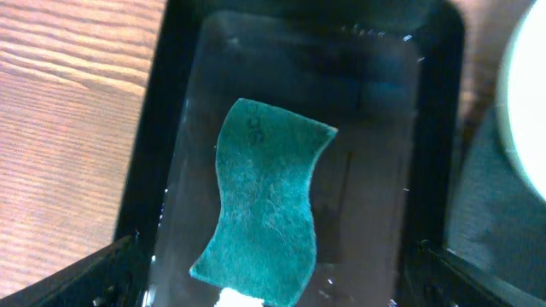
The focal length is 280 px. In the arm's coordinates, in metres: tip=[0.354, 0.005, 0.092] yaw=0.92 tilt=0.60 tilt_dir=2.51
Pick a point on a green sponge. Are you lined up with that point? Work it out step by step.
Green sponge: pixel (257, 259)
Going straight down, the gripper lands at: (274, 226)
Offset right in the image ~ -0.011 m
Offset up in the image ~ -0.021 m
Image right, in the arm's axes = (cos(yaw), sin(yaw)) = (cos(0.92), sin(0.92)) = (0.606, 0.796)
Image up, in the arm's axes = (-sin(yaw), cos(yaw)) = (-0.796, 0.606)
Move = offset right * image right + offset up * image up = -0.011 * (0.606, 0.796) + (-0.021) * (-0.796, 0.606) = (0.010, -0.021) m
New position = tip + move = (0.354, 0.005) + (0.010, -0.021) = (0.364, -0.016) m
Length of the move = sqrt(0.010**2 + (-0.021)**2) = 0.023 m
Lined up (within 0.02 m)? 0.023 >= 0.02, so no
